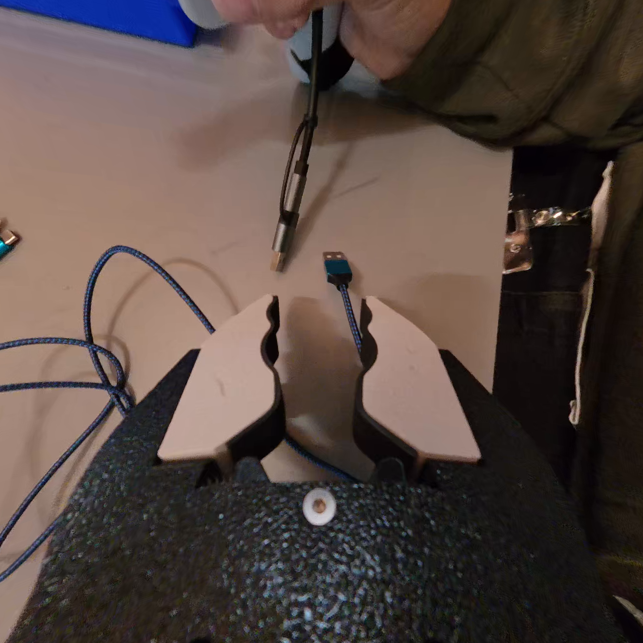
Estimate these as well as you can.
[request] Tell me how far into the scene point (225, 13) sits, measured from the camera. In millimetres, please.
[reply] About 92 mm.
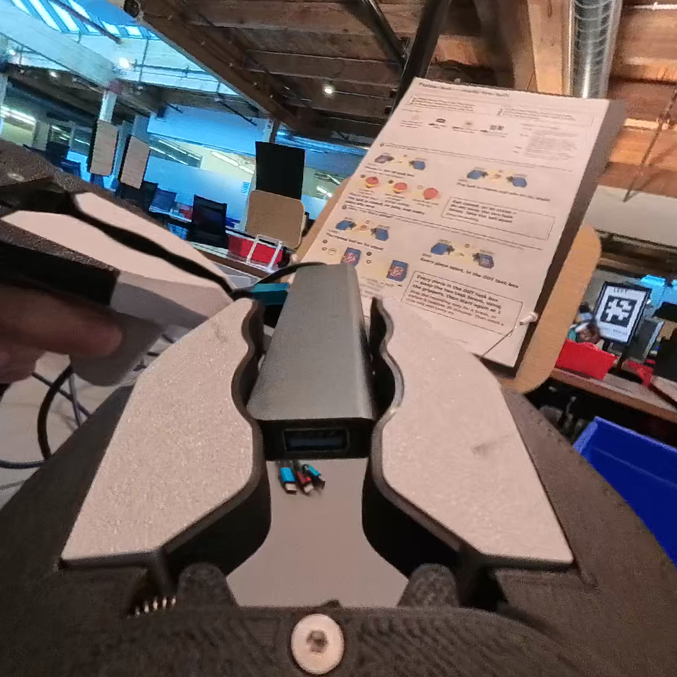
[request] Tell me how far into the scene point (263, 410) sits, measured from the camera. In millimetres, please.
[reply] About 92 mm.
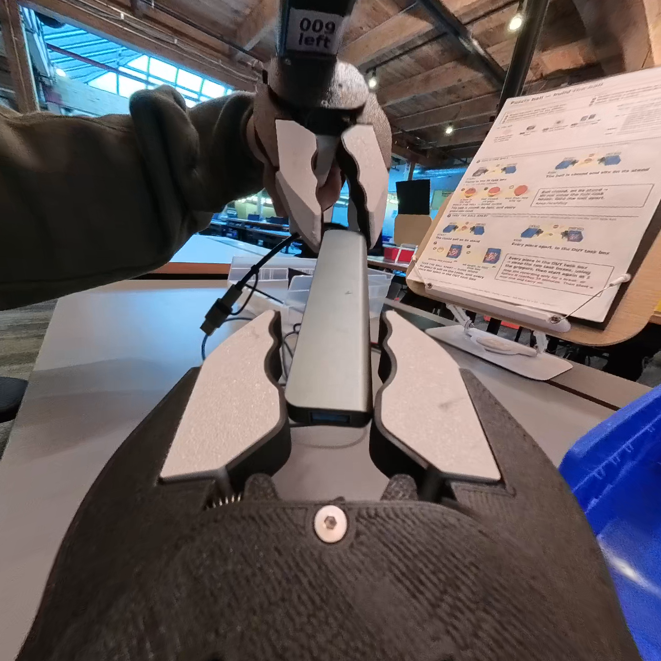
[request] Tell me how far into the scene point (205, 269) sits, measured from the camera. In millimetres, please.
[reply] About 791 mm.
